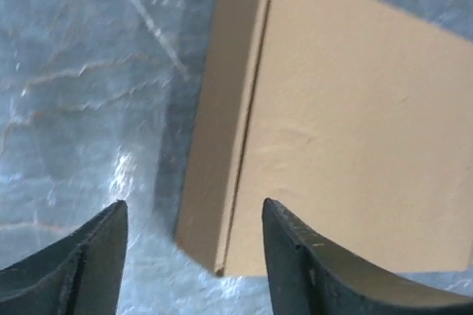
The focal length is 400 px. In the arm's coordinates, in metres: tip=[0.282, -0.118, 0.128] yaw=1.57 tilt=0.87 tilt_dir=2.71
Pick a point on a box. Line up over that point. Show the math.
Box: pixel (349, 112)
Spot straight below the gripper: (112, 170)
Gap right in the image: about 0.137 m
Gap up in the image: about 0.036 m
Image right, in the arm's axes = (cos(yaw), sin(yaw)) = (cos(1.57), sin(1.57)) = (0.001, 1.000)
Image up, in the arm's axes = (-sin(yaw), cos(yaw)) = (-1.000, 0.001)
Move = gap right * image right + gap up * image up = 0.137 * (0.001, 1.000) + 0.036 * (-1.000, 0.001) = (-0.036, 0.137) m
Goal = tip + move = (0.282, -0.118) + (-0.036, 0.137) = (0.246, 0.019) m
Distance to move = sqrt((-0.036)^2 + 0.137^2) = 0.142 m
Already lined up (within 0.02 m)? 0.142 >= 0.02, so no
